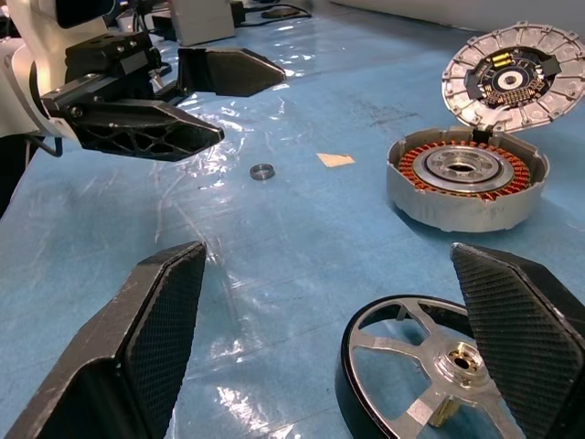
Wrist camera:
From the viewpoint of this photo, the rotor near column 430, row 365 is 13.0 cm away.
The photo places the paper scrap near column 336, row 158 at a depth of 31.6 cm.
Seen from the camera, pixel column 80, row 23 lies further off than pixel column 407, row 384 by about 2.7 cm.
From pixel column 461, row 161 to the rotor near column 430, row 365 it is 15.3 cm.
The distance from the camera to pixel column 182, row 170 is 32.9 cm.
